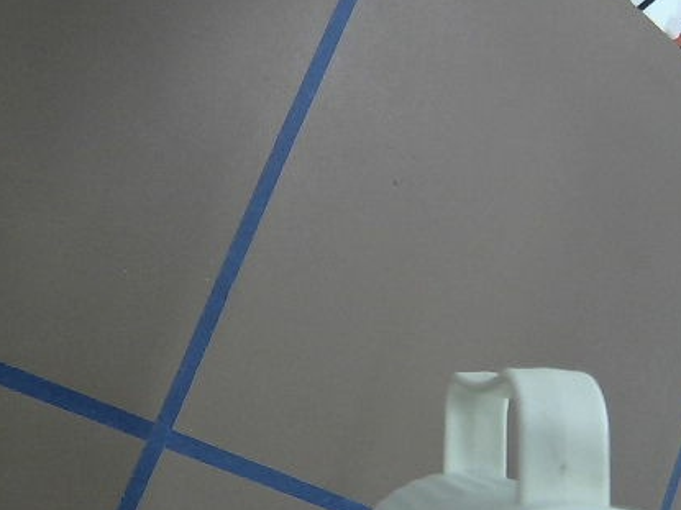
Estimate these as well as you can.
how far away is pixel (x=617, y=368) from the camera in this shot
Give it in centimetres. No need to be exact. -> 55 cm
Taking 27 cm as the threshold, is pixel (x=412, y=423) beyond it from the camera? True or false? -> true
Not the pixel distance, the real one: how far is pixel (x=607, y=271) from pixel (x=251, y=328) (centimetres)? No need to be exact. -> 28 cm
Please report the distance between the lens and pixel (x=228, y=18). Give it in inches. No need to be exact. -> 16 in
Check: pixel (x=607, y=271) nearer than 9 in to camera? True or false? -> false
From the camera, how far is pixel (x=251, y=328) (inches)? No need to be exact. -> 16 in
